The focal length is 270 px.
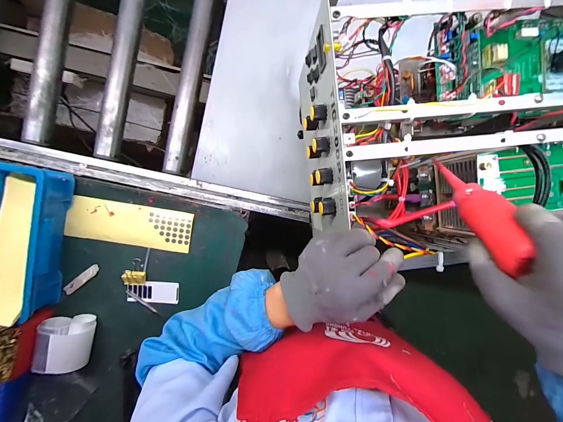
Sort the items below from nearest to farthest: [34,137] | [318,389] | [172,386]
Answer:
[318,389]
[172,386]
[34,137]

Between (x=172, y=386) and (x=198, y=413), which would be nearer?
(x=198, y=413)

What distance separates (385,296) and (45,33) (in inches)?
31.17

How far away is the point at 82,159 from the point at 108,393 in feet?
1.667

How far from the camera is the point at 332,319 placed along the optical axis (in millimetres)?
278

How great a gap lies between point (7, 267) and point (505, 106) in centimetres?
86.8

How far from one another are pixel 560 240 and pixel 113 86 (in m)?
0.737

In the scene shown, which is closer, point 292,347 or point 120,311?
point 292,347

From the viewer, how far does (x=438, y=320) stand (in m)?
0.545

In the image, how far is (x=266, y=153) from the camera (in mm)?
598

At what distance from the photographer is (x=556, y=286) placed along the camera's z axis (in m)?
0.204

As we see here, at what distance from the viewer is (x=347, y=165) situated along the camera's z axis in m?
0.319

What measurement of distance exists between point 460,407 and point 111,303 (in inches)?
23.77

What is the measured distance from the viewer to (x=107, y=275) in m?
0.559

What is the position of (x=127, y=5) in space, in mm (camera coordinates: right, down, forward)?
(-326, -436, 566)

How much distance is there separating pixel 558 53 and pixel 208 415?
582mm

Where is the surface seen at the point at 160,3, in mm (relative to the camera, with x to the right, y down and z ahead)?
(-586, -1006, 1290)

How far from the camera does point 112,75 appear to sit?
566 millimetres

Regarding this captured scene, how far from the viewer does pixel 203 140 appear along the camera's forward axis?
578 mm

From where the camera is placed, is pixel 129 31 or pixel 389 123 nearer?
pixel 389 123

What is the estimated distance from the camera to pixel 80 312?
1.806 ft

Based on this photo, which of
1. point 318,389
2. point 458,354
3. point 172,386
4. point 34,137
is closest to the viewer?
point 318,389

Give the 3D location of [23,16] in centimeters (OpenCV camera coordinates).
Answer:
(-93.2, -70.5, 96.4)
